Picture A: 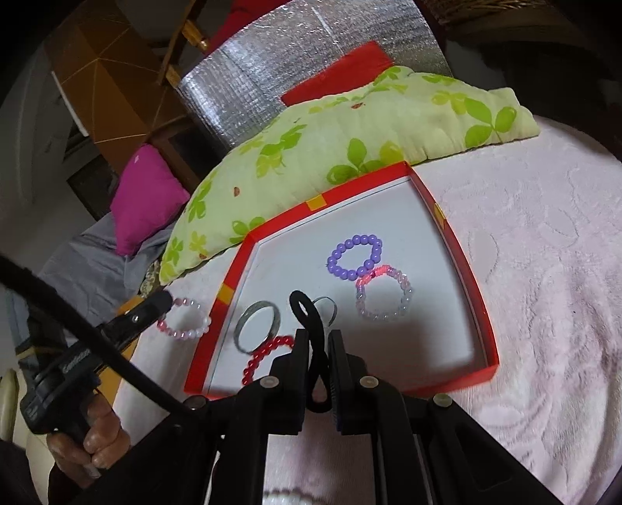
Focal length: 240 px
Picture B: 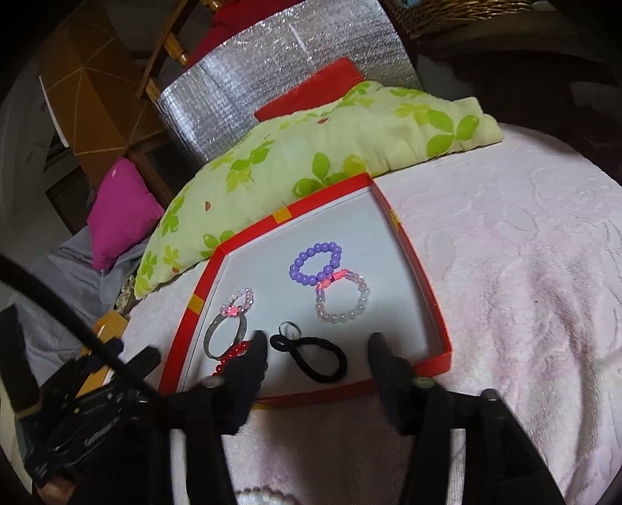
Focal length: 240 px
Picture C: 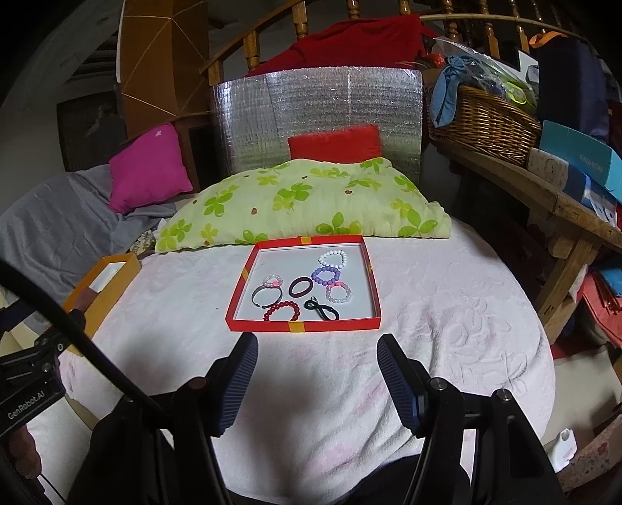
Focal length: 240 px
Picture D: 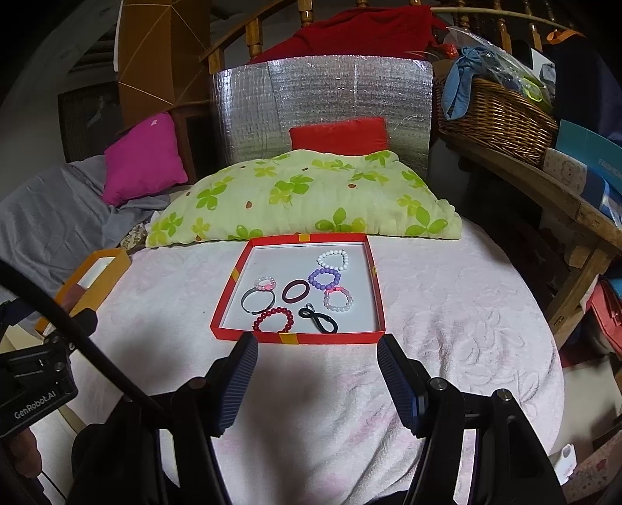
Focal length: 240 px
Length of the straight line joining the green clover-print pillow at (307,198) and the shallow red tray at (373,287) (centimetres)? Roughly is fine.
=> 27
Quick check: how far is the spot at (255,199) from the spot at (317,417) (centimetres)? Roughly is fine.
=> 50
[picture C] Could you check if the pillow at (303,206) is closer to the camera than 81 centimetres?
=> Yes.
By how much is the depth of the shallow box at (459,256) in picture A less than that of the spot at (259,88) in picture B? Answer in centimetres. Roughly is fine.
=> 54
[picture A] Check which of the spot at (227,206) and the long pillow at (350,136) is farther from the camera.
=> spot at (227,206)
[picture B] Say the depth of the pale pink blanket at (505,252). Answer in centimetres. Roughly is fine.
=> 16
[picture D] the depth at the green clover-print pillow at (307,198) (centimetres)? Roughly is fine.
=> 55
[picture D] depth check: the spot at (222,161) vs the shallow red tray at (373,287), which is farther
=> spot at (222,161)
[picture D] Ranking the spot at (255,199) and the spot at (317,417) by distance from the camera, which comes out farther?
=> spot at (255,199)
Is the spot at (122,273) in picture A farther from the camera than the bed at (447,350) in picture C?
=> Yes.
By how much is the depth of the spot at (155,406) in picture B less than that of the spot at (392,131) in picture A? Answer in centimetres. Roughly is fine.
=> 22
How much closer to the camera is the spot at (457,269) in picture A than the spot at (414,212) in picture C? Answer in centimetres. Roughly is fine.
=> 42
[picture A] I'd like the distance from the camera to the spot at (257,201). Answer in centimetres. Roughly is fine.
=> 39
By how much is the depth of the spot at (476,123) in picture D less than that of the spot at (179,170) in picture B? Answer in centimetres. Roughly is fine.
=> 41
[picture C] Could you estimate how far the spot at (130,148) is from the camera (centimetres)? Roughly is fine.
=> 74
